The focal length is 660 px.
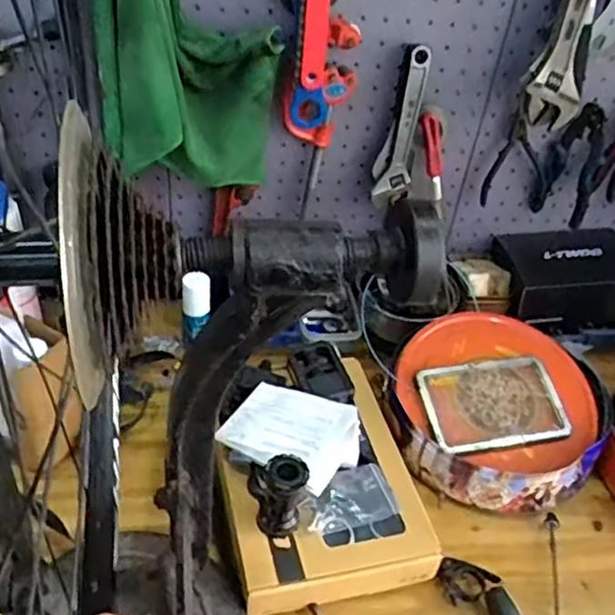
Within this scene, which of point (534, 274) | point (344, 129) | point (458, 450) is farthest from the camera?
point (534, 274)

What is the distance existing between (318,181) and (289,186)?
0.05m

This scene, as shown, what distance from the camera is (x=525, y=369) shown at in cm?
92.5

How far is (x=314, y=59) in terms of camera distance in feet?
2.66

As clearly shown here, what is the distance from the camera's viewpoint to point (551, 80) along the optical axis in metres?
0.83

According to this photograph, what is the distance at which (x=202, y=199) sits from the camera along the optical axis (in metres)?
0.99

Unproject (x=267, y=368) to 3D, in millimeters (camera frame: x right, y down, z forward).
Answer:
(-55, 84, 898)

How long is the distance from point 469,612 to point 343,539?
6.31 inches

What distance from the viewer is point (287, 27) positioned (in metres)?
0.81

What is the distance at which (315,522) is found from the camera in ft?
2.46

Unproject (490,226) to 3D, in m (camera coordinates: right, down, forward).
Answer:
(0.302, -0.132, 1.079)

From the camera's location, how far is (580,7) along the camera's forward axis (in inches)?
31.15

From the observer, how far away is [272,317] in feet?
1.25

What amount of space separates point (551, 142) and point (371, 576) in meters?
0.66

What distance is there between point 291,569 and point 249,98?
568mm

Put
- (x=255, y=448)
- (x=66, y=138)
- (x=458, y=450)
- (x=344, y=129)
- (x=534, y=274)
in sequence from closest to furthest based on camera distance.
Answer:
(x=66, y=138)
(x=255, y=448)
(x=458, y=450)
(x=344, y=129)
(x=534, y=274)

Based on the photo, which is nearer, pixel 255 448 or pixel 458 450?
pixel 255 448

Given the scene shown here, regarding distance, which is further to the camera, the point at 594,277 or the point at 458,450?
the point at 594,277

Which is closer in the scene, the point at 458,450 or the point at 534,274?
the point at 458,450

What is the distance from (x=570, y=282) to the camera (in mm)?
1047

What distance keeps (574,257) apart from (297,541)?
63.9 cm

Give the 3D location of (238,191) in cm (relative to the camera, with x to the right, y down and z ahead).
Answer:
(-10.3, -17.4, 98.6)

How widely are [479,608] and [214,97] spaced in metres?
0.68
